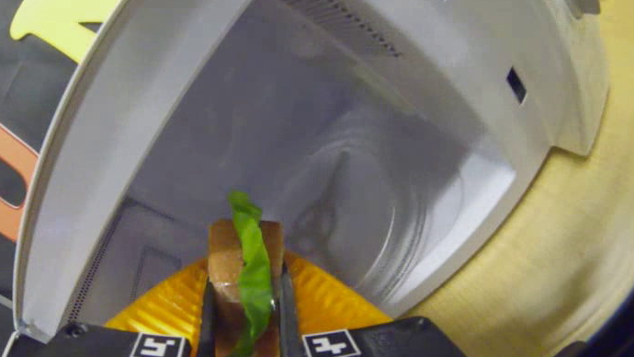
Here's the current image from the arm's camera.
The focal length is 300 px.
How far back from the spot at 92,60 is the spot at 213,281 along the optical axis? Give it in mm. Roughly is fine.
around 56mm
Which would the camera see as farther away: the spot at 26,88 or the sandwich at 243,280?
the spot at 26,88
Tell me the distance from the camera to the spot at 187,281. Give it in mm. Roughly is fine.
around 108mm
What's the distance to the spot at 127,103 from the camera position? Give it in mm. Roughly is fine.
around 62mm
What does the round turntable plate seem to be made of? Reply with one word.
Glass
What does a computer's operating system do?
It manages the computer's hardware and lets other programs run on it.
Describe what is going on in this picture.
A gripper with orange fingers and black-and-white markers is holding a piece of brown food with a green leafy strip on it. It is in front of an open microwave with a light grey interior and a round plate inside. A yellowish surface is visible on the right, and yellow and orange objects are on a dark surface at the left.
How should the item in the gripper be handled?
Gently, without squashing it or dropping the green strip.
